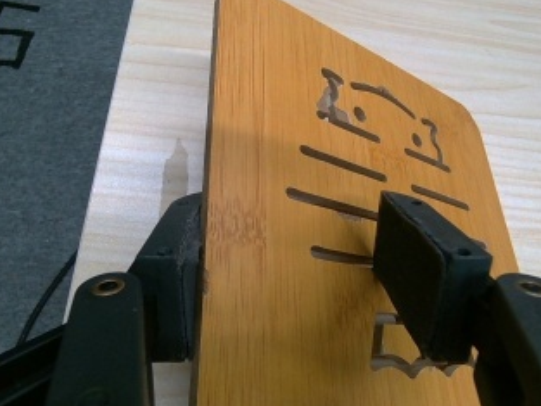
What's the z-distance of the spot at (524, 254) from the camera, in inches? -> 6.5 inches
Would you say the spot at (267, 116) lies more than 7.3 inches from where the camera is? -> no
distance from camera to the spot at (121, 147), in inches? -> 6.0 inches
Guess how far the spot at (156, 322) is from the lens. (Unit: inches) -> 2.9 inches
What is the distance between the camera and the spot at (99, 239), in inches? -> 5.3 inches
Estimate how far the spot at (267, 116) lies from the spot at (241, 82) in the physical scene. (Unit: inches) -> 0.5 inches
